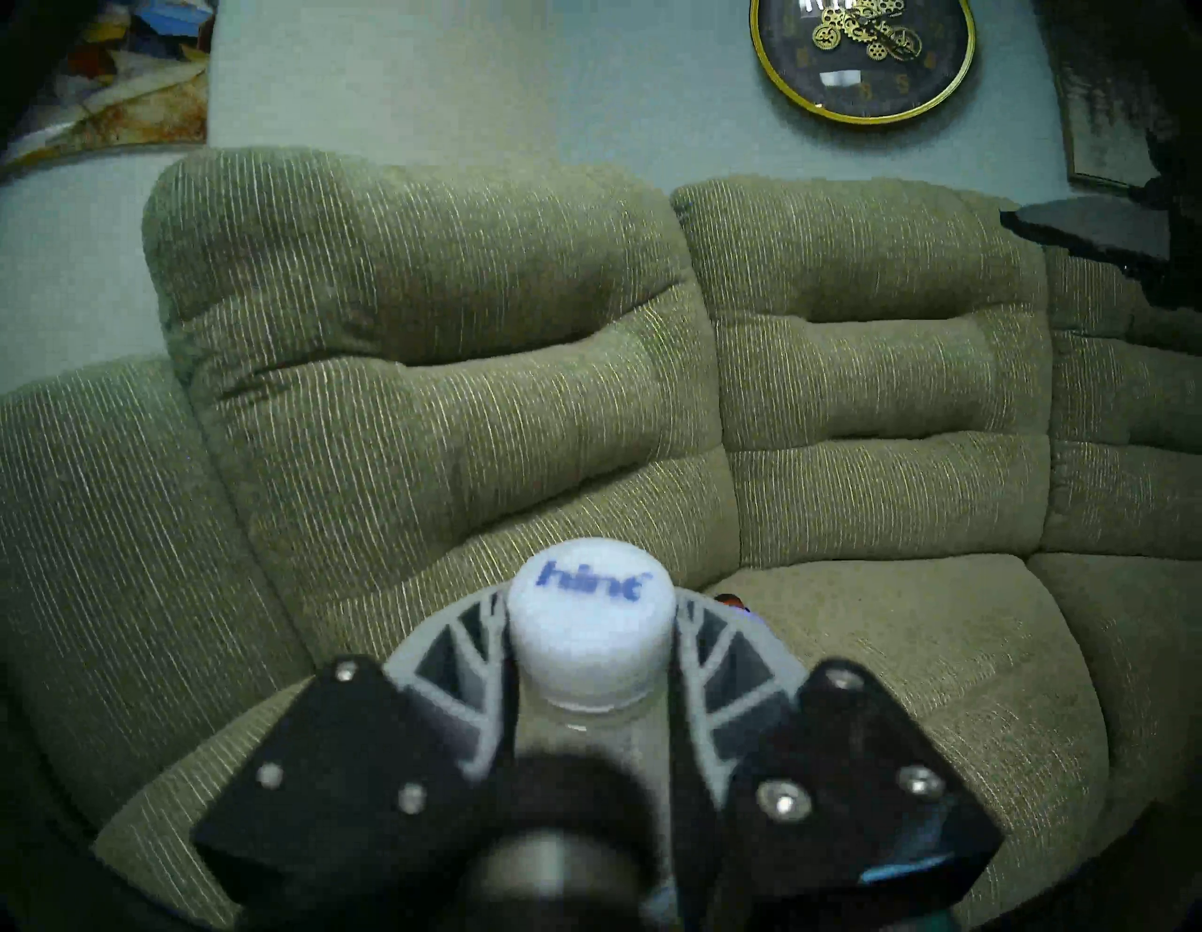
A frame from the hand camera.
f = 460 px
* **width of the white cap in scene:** 4 centimeters
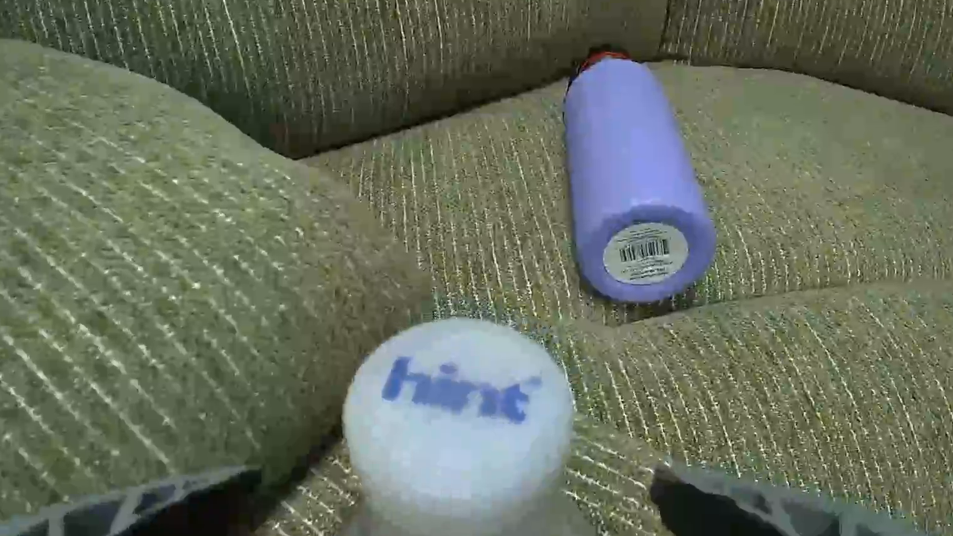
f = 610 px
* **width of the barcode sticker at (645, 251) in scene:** 4 centimeters
